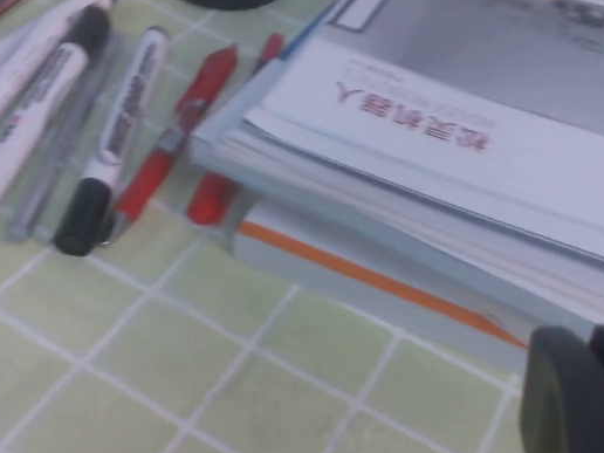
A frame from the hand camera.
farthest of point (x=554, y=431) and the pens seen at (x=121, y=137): pens seen at (x=121, y=137)
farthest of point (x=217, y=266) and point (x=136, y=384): point (x=217, y=266)
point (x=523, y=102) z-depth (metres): 0.289
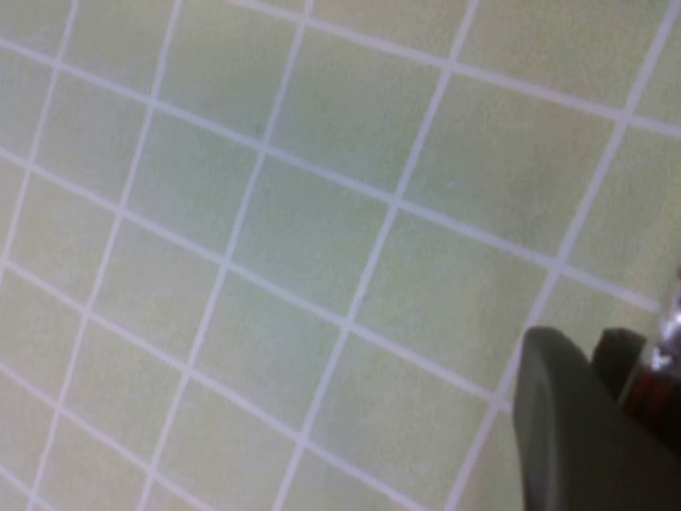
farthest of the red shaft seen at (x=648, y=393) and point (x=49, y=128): point (x=49, y=128)
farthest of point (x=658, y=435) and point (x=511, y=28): point (x=511, y=28)
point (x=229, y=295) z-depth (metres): 0.218
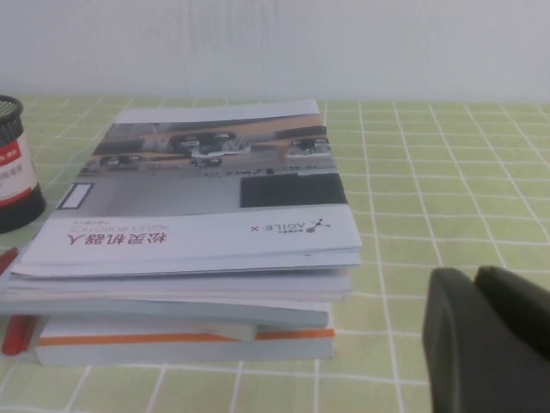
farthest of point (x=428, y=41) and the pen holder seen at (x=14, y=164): point (x=428, y=41)
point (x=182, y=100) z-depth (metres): 0.771
